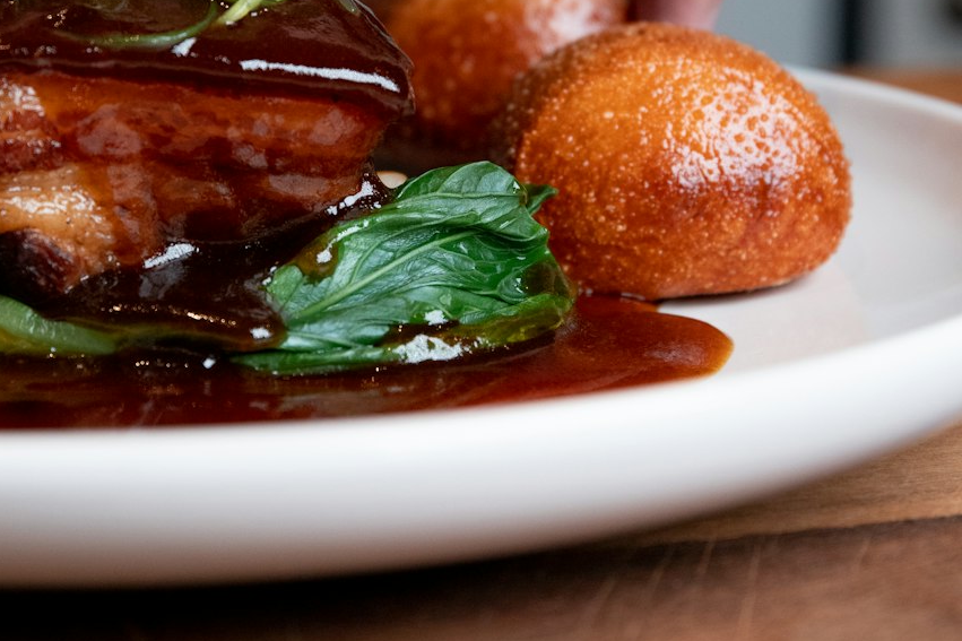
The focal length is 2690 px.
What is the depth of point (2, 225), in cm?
41.7
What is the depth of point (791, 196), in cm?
47.2
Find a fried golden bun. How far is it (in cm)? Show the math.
Pixel: (676, 162)
Endpoints: (503, 111), (846, 216)
Size in the image = √((846 - 503)² + (216 - 111)²) = 359 px
Physical size ≈ 6.3 cm
Distance = focal length · physical size / size in the image = 2690 · 6.3 / 359 = 47.2 cm
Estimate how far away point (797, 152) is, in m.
0.478
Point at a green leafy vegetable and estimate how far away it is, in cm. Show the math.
Pixel: (422, 277)
Endpoints: (239, 358), (544, 233)
Size in the image = √((544 - 239)² + (358 - 233)²) = 330 px
Physical size ≈ 5.3 cm
Distance = focal length · physical size / size in the image = 2690 · 5.3 / 330 = 43.2 cm
